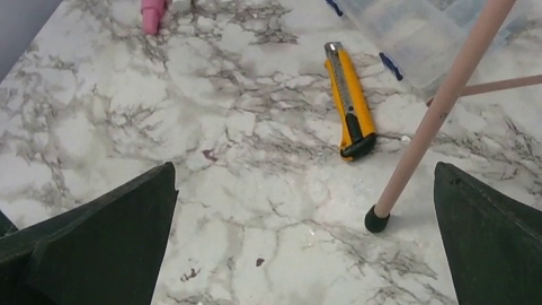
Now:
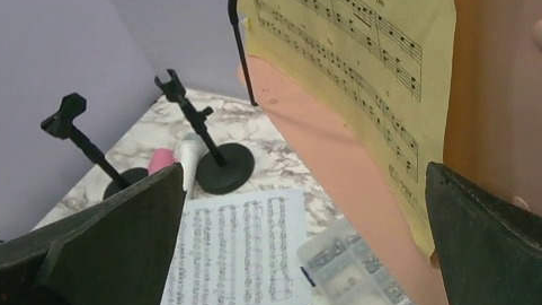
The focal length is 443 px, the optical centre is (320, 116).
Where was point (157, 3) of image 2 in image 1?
out of view
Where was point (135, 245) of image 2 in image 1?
on the gripper
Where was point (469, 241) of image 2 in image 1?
on the gripper
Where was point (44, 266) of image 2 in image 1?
on the gripper
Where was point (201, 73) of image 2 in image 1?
out of view
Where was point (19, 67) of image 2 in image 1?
out of view
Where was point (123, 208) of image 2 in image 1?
on the gripper
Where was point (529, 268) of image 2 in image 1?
on the gripper
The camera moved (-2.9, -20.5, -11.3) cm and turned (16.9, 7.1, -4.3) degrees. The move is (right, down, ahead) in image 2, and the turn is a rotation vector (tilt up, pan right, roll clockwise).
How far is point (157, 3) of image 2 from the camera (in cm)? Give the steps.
In image 1: out of view, so can't triangulate
Depth ≈ 89.3 cm
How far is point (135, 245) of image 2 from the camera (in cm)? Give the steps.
In image 1: it moves with the camera, so can't triangulate
Depth ≈ 11.1 cm
